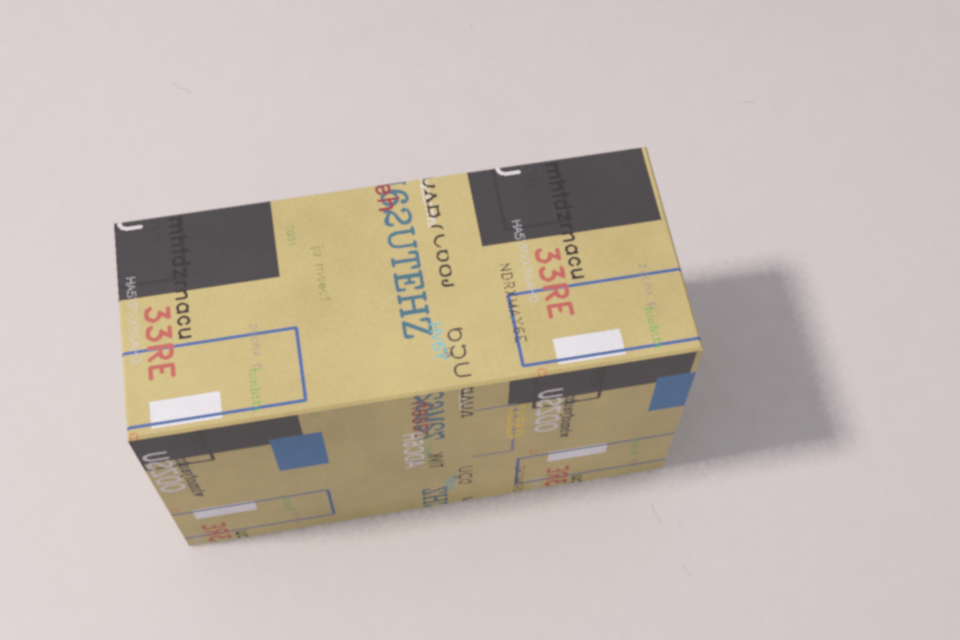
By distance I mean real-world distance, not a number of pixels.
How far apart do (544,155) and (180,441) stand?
0.659 ft

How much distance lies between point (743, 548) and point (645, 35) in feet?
0.69

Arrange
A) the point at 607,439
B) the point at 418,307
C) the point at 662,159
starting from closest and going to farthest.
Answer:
the point at 418,307 → the point at 607,439 → the point at 662,159

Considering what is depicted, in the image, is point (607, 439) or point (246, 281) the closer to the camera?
point (246, 281)

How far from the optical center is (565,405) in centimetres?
38.8

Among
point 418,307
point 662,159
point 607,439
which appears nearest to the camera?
point 418,307

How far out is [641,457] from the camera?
437 millimetres

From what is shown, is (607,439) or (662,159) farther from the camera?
(662,159)

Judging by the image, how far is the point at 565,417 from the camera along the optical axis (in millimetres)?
396

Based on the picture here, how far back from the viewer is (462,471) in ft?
1.38

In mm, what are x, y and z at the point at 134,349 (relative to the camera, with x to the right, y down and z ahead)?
(-94, 8, 368)

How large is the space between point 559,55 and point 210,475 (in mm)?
231

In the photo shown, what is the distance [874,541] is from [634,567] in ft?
0.26

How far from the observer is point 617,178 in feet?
1.29

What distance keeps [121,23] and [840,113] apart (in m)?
0.28

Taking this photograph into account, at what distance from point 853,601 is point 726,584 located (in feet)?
0.13

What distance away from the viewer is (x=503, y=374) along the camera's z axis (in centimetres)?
36.6

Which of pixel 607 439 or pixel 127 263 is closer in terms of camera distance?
pixel 127 263

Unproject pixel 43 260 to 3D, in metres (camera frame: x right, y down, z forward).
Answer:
(-0.156, -0.021, 0.484)

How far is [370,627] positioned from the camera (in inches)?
16.73

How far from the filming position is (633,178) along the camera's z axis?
0.40 metres

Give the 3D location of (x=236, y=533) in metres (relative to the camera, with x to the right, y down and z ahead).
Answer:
(-0.078, 0.068, 0.433)

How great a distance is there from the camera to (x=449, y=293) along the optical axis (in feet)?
1.24
